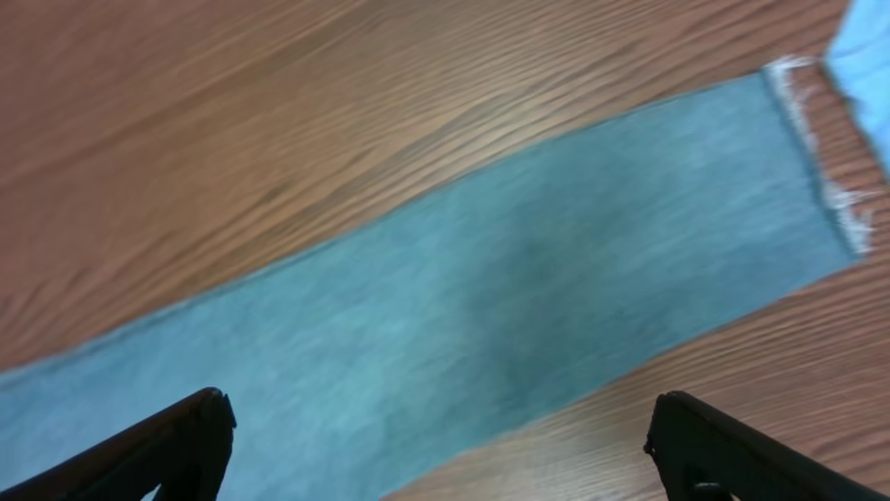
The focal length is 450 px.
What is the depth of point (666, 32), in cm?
29.4
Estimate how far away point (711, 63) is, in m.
0.29
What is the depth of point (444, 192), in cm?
32.0
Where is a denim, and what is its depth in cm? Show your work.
Pixel: (412, 338)
Endpoints: (366, 225), (463, 450)
Size in pixels = √((463 − 366)² + (450 − 225)²) = 245 px
True size ≈ 17.6 cm
Depth = focal length × true size / size in pixels = 450 × 17.6 / 245 = 32.3 cm
